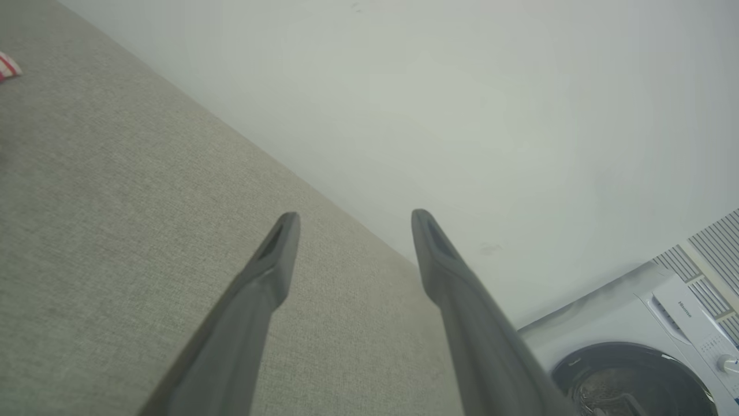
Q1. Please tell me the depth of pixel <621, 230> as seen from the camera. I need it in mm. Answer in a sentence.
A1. In camera coordinates, pixel <621, 230> has a depth of 908 mm.

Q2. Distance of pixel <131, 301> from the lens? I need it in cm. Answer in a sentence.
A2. Pixel <131, 301> sits 17.4 cm from the camera.

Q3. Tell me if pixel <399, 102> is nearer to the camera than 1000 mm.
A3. yes

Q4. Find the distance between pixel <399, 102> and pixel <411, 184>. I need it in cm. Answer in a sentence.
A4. Measured point to point, pixel <399, 102> and pixel <411, 184> are 21.0 cm apart.

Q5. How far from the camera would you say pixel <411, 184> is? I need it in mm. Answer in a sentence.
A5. The range from the camera to pixel <411, 184> is 720 mm.

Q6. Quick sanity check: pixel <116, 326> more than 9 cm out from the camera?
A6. yes

